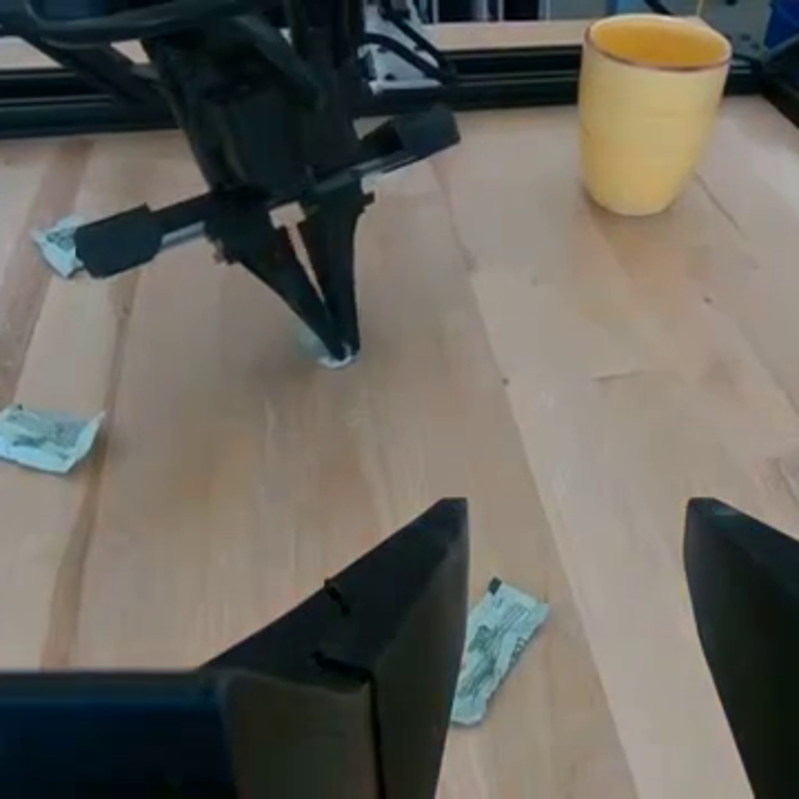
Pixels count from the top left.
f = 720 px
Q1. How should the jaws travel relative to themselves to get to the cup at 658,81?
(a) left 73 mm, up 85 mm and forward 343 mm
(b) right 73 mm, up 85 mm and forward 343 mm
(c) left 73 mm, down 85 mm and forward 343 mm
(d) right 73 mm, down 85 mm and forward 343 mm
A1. (b)

